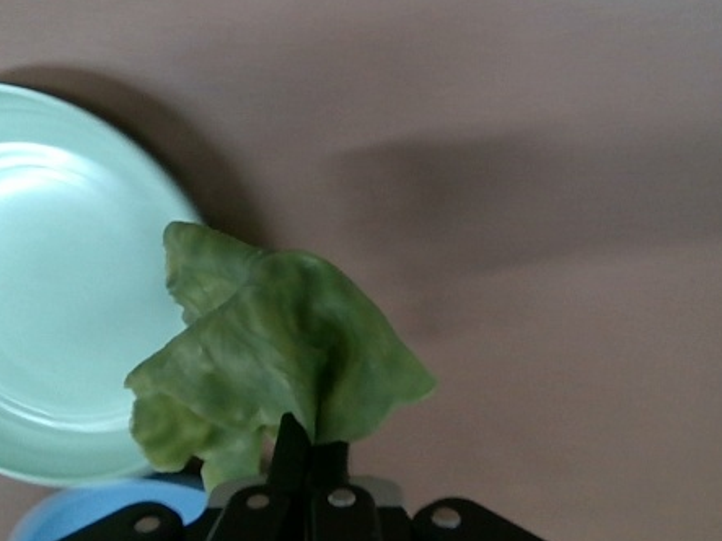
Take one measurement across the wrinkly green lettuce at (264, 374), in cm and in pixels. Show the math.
True size ≈ 6.5 cm
Edges: (162, 348), (394, 408)
Size in pixels = √((394 − 162)² + (408 − 348)²) = 240 px
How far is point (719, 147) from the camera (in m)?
0.235
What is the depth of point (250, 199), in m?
0.272
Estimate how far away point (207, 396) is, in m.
0.164
